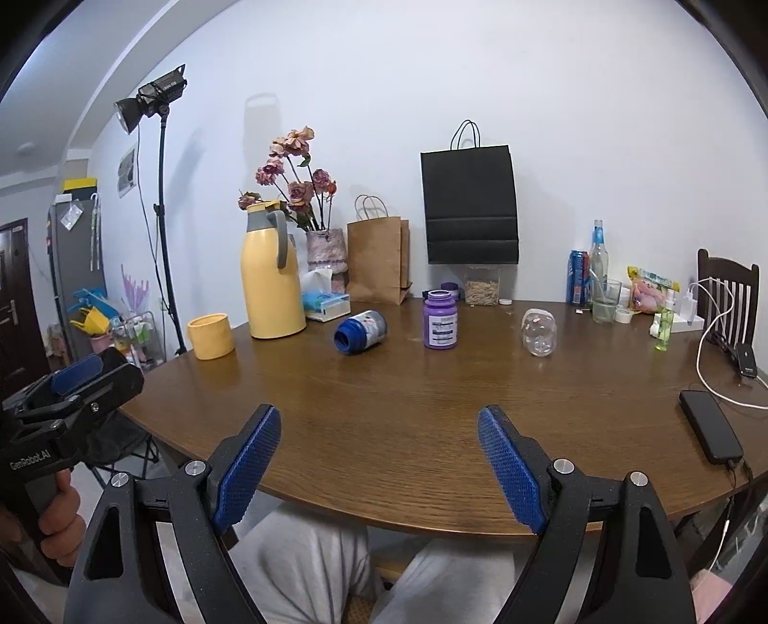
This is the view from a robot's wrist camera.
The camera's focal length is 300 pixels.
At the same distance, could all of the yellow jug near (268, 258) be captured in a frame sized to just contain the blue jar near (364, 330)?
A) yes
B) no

B

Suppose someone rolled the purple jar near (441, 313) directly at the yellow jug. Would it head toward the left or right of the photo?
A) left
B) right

A

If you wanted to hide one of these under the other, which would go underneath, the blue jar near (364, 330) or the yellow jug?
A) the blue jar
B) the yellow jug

A

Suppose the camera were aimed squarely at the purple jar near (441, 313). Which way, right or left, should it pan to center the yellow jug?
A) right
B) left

B

